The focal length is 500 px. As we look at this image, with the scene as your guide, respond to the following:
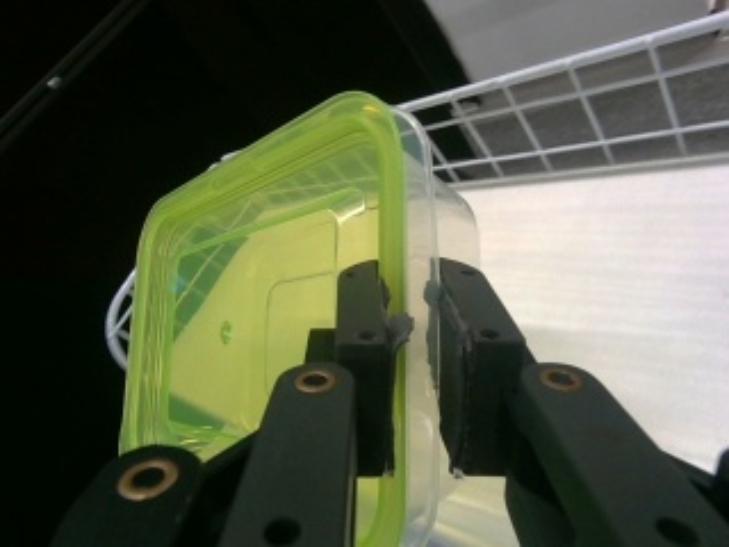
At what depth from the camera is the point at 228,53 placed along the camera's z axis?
1.251 m

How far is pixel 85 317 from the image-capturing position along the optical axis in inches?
42.81

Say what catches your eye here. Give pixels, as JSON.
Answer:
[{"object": "box", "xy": [258, 331]}]

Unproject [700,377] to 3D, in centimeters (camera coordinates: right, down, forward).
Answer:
(9.2, 2.8, 13.5)

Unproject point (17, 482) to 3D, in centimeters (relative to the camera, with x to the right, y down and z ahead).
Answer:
(-72.6, 43.6, 102.6)

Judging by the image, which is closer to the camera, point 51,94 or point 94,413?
point 51,94

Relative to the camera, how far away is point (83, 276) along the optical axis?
1075mm

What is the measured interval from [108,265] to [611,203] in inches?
44.86

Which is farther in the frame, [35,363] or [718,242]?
[35,363]

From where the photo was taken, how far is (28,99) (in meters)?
0.967

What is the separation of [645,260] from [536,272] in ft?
0.126

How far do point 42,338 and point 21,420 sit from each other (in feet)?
0.570

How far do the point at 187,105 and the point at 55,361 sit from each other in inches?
25.76

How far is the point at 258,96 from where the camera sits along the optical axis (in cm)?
132.7

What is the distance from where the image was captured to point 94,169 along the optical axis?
3.492ft

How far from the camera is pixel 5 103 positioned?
3.128 feet

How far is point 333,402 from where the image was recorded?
6.8cm

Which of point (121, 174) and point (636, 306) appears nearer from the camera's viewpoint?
point (636, 306)
